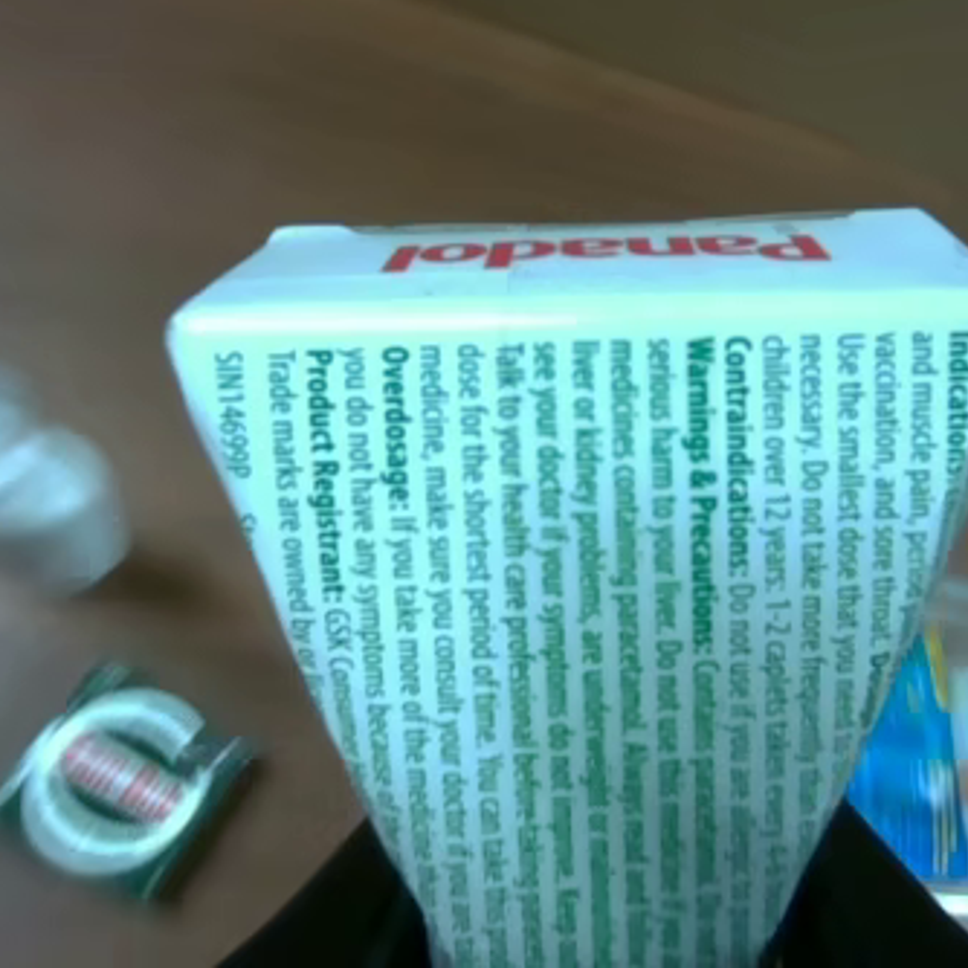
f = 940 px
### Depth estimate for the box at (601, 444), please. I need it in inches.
About 2.2 inches from the camera.

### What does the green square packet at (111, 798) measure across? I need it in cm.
6.6 centimetres

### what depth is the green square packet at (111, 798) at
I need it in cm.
I'd estimate 32.7 centimetres.

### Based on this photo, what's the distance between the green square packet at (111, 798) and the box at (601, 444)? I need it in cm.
Roughly 34.6 centimetres.

